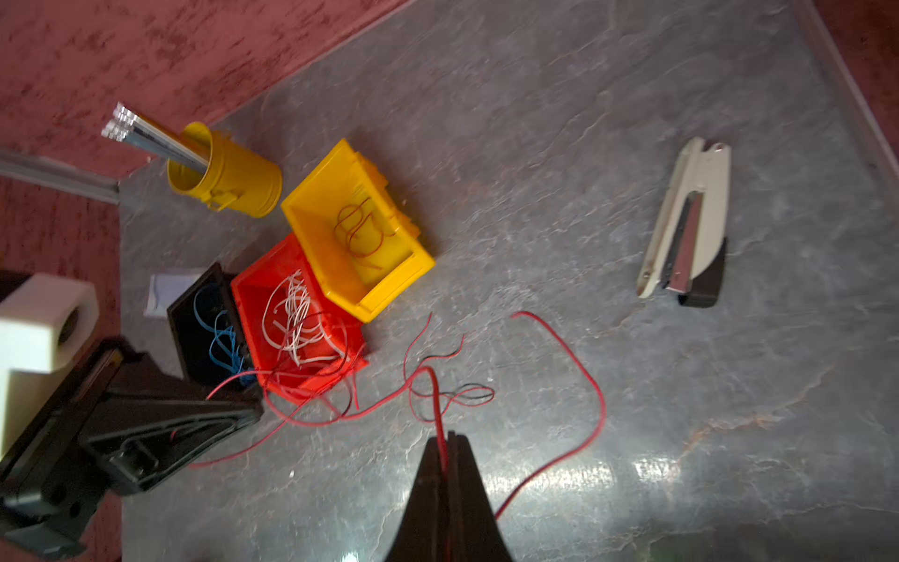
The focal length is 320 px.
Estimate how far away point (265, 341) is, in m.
0.422
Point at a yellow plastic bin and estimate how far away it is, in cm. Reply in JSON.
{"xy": [366, 254], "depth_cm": 45.1}
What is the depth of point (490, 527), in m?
0.063
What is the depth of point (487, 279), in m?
0.393
